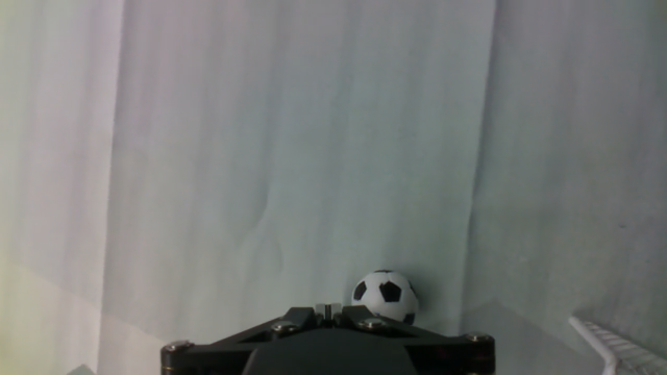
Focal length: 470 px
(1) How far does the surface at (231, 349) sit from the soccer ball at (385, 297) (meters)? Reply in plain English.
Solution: The distance from the soccer ball at (385, 297) to the surface at (231, 349) is 0.135 meters.
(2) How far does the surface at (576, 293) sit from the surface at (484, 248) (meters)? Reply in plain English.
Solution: The distance from the surface at (484, 248) to the surface at (576, 293) is 0.052 meters.
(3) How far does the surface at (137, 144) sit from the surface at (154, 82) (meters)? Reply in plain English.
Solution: The distance from the surface at (154, 82) to the surface at (137, 144) is 0.038 meters.
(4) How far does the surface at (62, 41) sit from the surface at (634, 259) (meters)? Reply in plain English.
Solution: The distance from the surface at (634, 259) to the surface at (62, 41) is 0.350 meters.
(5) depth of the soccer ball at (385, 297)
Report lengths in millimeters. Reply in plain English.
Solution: From the lens, the soccer ball at (385, 297) is about 237 millimeters away.
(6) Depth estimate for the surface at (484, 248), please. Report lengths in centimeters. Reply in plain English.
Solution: The depth of the surface at (484, 248) is 25.7 centimeters.
